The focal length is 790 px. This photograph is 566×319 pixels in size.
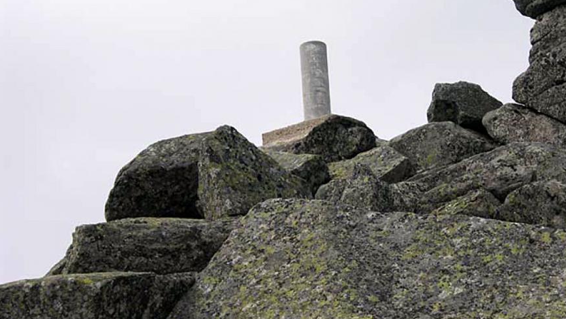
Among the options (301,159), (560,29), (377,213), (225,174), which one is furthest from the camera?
(560,29)

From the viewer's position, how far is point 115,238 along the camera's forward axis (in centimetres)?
757

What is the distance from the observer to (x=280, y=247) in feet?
22.6

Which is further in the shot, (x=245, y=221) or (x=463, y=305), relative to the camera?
(x=245, y=221)

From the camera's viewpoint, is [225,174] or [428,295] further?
[225,174]

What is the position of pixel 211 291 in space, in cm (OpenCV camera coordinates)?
(-61, 113, 681)

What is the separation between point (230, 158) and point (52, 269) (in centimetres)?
244

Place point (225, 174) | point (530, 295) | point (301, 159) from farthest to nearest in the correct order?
point (301, 159)
point (225, 174)
point (530, 295)

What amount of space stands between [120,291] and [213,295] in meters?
0.85

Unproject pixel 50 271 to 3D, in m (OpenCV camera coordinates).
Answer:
(-2.70, 1.30, 9.18)

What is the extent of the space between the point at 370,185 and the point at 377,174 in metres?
3.31

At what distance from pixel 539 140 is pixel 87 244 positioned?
979cm

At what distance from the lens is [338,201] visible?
9.35 meters

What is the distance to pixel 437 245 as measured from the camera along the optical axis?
6.50 metres

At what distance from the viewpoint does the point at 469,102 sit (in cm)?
1583

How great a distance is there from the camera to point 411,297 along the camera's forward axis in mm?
6068

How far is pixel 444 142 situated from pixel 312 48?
2911 cm

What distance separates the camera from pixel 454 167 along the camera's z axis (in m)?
11.0

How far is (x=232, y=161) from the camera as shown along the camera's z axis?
29.6ft

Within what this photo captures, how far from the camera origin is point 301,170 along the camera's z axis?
11.3m

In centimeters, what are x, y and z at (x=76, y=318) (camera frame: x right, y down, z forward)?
(-160, 123, 613)

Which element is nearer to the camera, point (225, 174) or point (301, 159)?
point (225, 174)

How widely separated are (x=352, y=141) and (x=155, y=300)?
27.8ft
